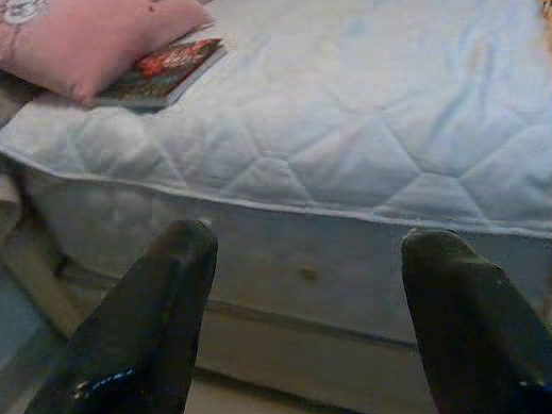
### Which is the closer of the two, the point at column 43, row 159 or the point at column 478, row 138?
point at column 478, row 138

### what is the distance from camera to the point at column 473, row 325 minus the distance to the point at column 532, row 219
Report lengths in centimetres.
-29.8

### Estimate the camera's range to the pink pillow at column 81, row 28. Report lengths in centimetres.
65.8

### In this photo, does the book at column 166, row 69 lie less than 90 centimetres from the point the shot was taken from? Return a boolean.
True

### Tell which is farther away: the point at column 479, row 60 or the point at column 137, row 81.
point at column 137, row 81

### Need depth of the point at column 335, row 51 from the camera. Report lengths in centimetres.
57.3

